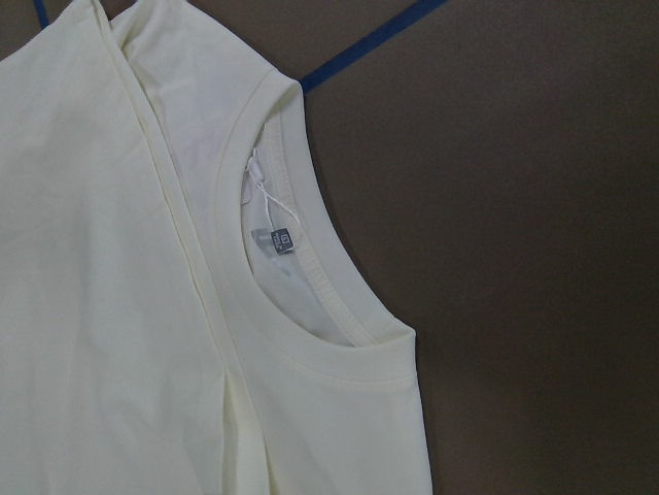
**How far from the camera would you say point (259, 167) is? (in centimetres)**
The camera is 31.1 cm from point (259, 167).

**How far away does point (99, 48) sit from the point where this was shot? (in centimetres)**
It's about 37.6 cm away.

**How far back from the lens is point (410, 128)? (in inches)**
About 10.7 in from the camera.

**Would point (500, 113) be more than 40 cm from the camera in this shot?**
no

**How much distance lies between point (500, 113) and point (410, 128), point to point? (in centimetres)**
Close to 4.9 cm.

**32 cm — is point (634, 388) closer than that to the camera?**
yes

